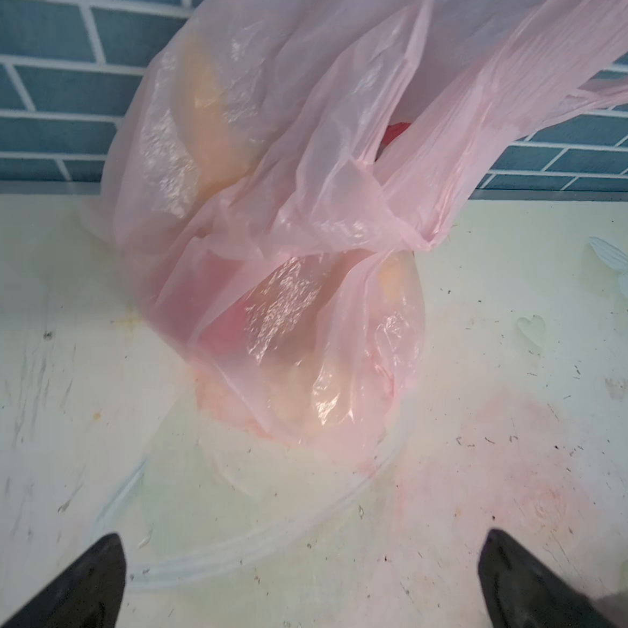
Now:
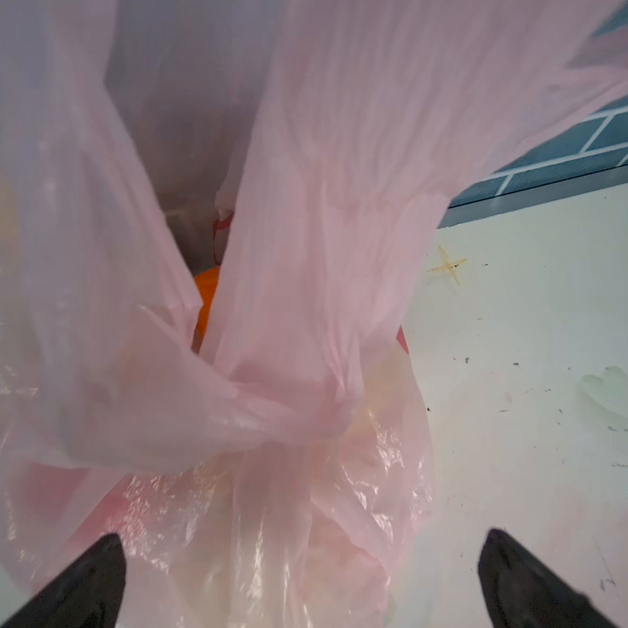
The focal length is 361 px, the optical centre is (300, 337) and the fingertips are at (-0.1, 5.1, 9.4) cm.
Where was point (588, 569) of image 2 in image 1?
[504, 429]
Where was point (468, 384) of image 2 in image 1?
[448, 307]
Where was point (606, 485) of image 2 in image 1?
[521, 384]
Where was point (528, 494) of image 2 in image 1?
[475, 381]
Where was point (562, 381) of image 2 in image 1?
[506, 317]
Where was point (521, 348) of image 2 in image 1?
[484, 290]
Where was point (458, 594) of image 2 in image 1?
[427, 432]
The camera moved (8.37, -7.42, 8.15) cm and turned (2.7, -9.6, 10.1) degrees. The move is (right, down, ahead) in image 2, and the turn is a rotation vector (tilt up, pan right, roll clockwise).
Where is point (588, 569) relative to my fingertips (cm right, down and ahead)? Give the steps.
In image 1: (504, 429)
Lens distortion: small
Without the rotation = (504, 429) rotated by (-2.7, 9.6, -10.1) degrees = (613, 412)
Shift in y = 412 - 569 = -157 px
Pixels from centre = 412 - 337 = 75 px
Depth = (focal length * move down - pixels from centre * move ahead) / shift = (361 * (-7.42) - 75 * 8.15) / (-157) = (-2678.62 - 611.25) / (-157) = -3289.87 / (-157) = 21.0 cm
Right of the camera: about 16.9 cm
Down from the camera: about 12.5 cm
Offset = (right, down, depth) - fingertips = (16.9, 12.5, 21.0) - (-0.1, 5.1, 9.4) = (17.0, 7.4, 11.6) cm
Between the fingers? no
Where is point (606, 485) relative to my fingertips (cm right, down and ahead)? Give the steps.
In image 1: (521, 384)
Lens distortion: small
Without the rotation = (521, 384) rotated by (-2.7, 9.6, -10.1) degrees = (623, 358)
Shift in y = 358 - 485 = -127 px
Pixels from centre = 358 - 337 = 21 px
Depth = (focal length * move down - pixels from centre * move ahead) / shift = (361 * (-7.42) - 21 * 8.15) / (-127) = (-2678.62 - 171.15) / (-127) = -2849.77 / (-127) = 22.4 cm
Right of the camera: about 19.1 cm
Down from the camera: about 8.5 cm
Offset = (right, down, depth) - fingertips = (19.1, 8.5, 22.4) - (-0.1, 5.1, 9.4) = (19.2, 3.4, 13.0) cm
Between the fingers? no
